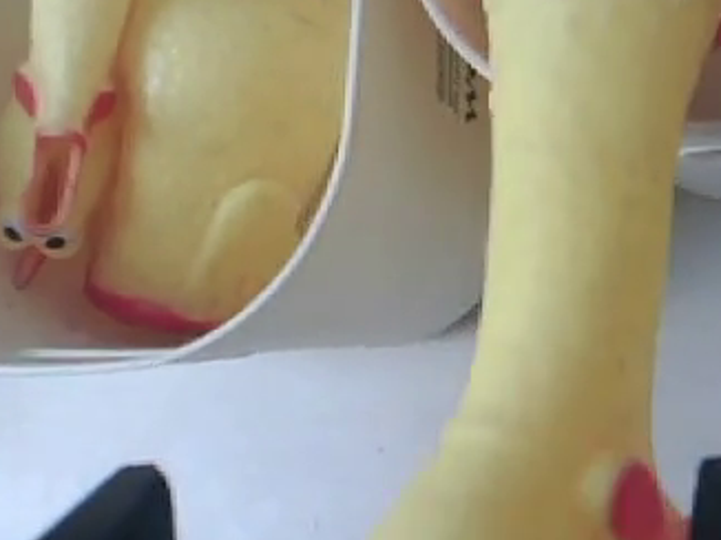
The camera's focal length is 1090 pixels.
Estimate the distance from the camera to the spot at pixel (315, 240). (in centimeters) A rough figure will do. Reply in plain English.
That's 21 cm.
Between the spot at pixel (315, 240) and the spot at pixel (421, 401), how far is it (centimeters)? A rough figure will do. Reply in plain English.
roughly 16 cm
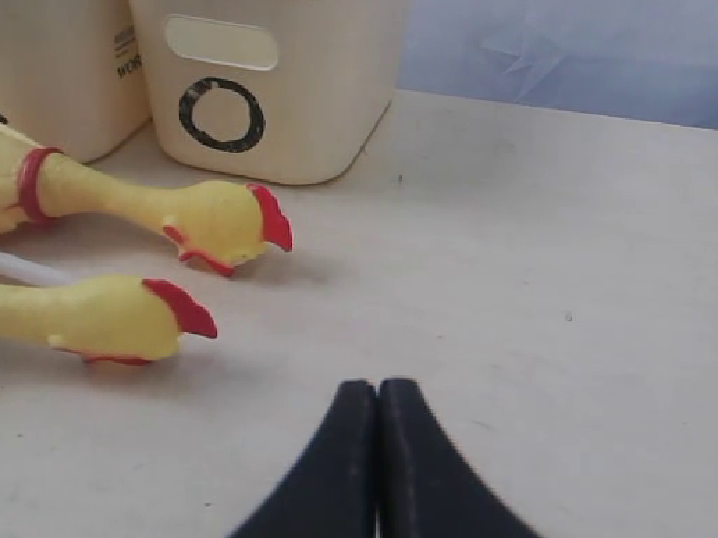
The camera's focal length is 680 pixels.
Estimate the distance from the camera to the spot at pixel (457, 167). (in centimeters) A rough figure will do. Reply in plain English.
That's 55 cm.
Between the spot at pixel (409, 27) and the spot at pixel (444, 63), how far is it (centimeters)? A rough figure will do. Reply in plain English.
roughly 6 cm
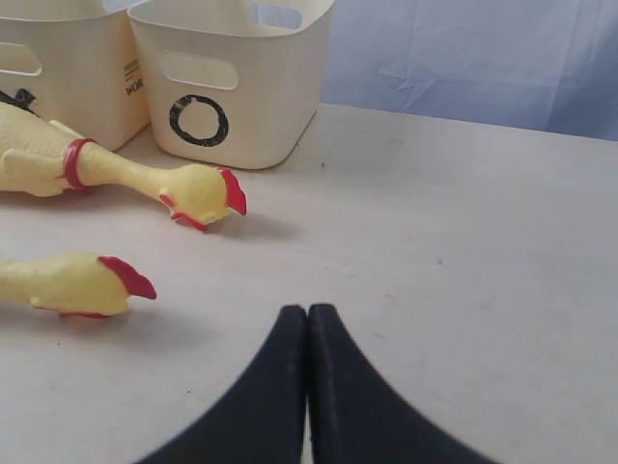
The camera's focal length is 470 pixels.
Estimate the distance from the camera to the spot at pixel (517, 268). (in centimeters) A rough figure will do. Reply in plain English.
That's 41 cm.
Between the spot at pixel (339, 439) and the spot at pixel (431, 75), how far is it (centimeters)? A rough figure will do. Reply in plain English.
roughly 76 cm
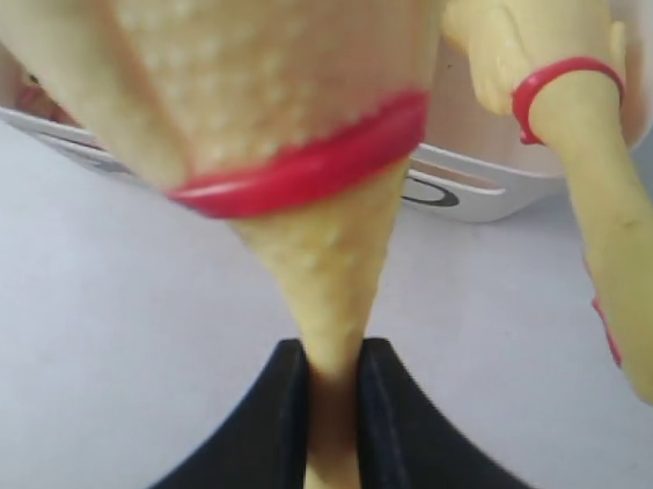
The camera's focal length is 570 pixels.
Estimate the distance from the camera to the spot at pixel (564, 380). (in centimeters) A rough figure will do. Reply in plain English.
That's 38 cm.
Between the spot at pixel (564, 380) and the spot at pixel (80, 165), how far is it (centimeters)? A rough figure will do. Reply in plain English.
roughly 36 cm
